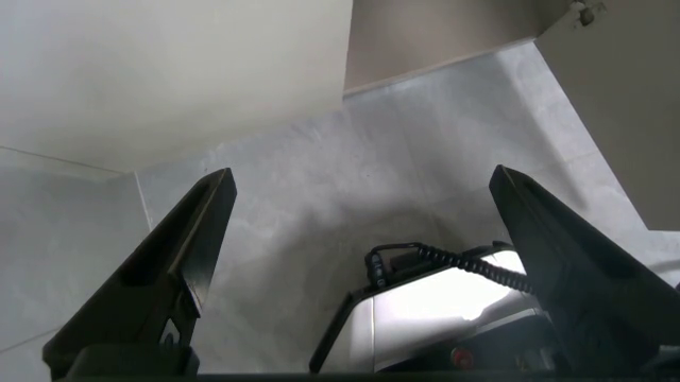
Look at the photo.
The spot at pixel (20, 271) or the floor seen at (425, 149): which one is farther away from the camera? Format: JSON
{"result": "floor seen at (425, 149)"}
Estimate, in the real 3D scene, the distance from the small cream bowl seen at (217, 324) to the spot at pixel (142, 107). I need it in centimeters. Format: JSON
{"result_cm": null}
